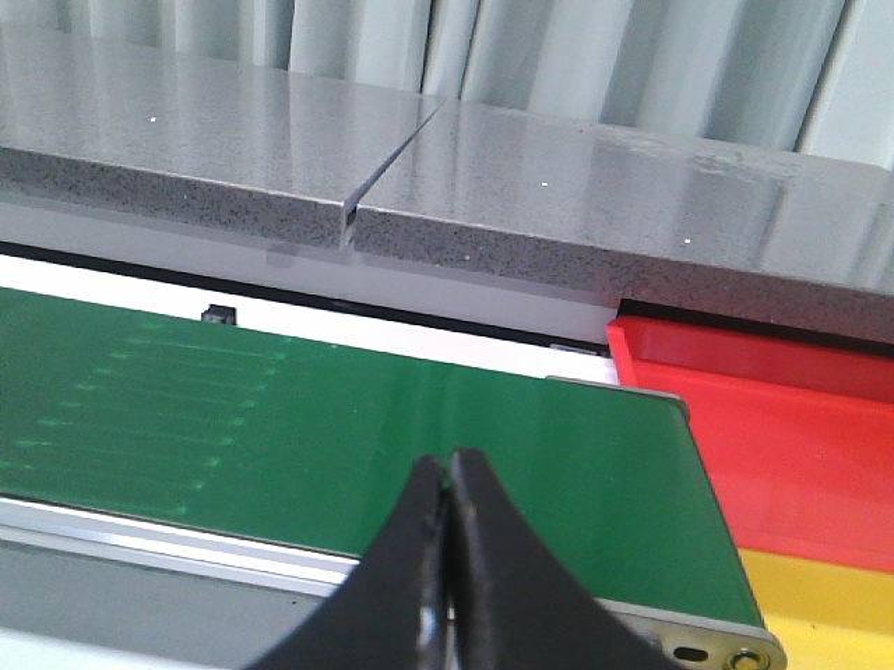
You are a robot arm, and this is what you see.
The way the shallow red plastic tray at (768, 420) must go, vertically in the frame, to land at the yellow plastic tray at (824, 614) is down.
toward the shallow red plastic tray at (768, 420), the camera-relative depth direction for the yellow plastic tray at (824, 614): farther
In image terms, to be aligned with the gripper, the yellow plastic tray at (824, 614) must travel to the left.
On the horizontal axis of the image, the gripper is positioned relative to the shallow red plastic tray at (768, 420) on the left.
